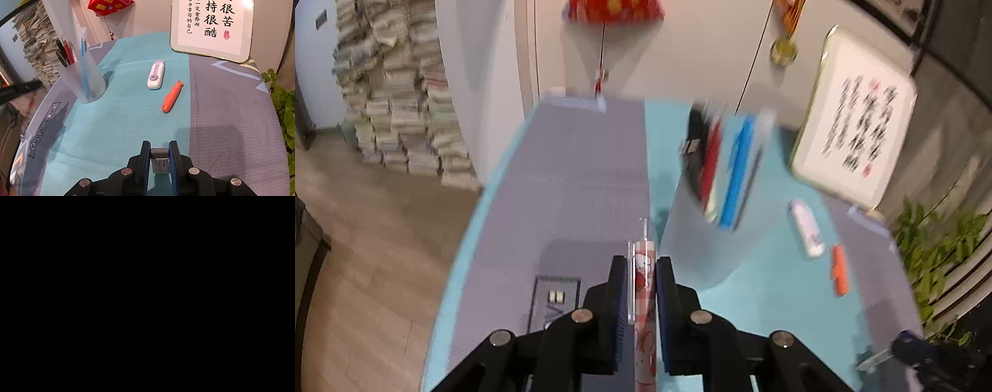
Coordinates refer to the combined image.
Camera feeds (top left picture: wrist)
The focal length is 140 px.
- What gripper opening do I need for the white-and-lilac utility knife at (156, 75)?
(A) 5.2 centimeters
(B) 2.7 centimeters
- B
- closer to camera: the table at (120, 126) or the small grey eraser at (159, 160)?
(A) the table
(B) the small grey eraser
- B
